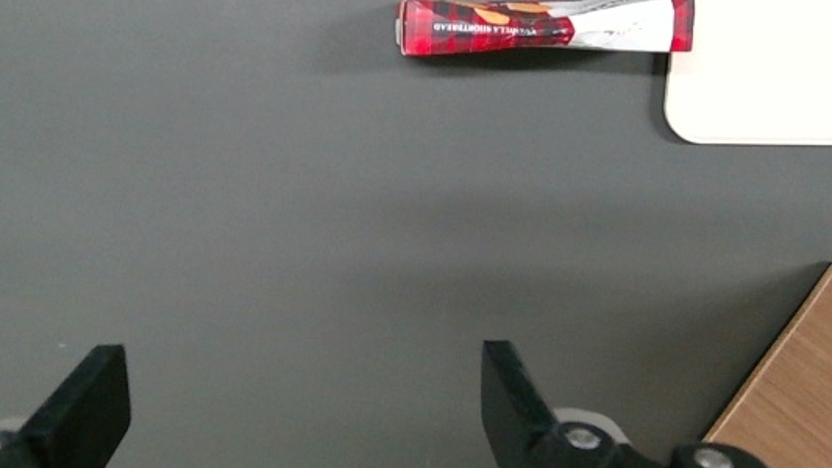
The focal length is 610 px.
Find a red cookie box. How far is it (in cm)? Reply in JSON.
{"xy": [547, 27], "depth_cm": 42.1}
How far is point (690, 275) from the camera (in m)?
0.560
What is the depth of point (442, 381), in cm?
58.8
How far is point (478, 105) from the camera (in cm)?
54.2
